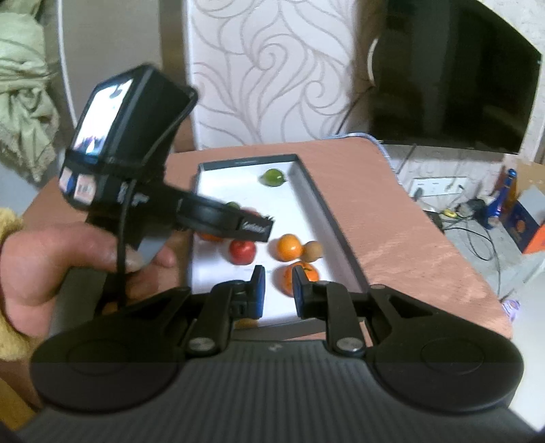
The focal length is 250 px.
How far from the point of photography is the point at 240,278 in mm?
278

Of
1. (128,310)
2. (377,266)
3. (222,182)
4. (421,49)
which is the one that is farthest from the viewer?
(421,49)

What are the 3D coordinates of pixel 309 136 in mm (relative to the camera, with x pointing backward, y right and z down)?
(-691, 94, -209)

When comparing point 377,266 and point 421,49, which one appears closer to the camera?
point 377,266

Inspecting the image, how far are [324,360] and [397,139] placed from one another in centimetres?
71.7

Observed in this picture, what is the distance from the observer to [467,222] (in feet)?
3.01

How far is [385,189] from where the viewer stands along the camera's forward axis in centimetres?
43.6

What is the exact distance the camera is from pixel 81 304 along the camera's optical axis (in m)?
0.11

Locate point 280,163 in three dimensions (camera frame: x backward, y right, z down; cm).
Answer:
(-44.1, 0.6, -8.2)

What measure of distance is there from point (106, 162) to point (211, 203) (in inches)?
2.41

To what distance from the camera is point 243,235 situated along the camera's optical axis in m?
0.16

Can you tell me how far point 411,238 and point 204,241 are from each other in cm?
29.5

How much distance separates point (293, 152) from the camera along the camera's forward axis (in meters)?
0.55

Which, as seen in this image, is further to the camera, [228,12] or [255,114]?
[255,114]

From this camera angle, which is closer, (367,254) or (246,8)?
(367,254)

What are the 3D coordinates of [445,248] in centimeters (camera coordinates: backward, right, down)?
(-31.6, 25.3, 5.8)

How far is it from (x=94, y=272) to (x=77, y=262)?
1.7 centimetres

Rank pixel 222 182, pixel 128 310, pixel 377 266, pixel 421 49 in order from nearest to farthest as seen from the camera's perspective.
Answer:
pixel 128 310 → pixel 377 266 → pixel 222 182 → pixel 421 49

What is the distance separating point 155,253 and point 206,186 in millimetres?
274

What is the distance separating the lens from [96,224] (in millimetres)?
116

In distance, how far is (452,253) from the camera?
308 mm

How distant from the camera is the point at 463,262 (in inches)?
11.50

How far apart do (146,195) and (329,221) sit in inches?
9.46
